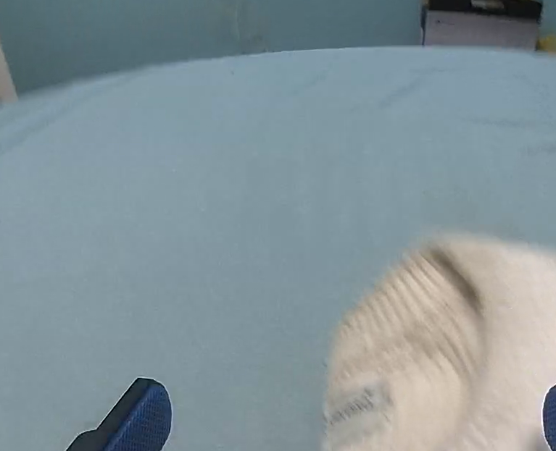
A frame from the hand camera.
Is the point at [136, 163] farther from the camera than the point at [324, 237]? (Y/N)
Y

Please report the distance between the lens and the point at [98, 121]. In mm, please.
598

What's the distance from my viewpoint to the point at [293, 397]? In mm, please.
276

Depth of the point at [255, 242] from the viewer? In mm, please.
383

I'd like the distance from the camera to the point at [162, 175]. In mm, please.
477

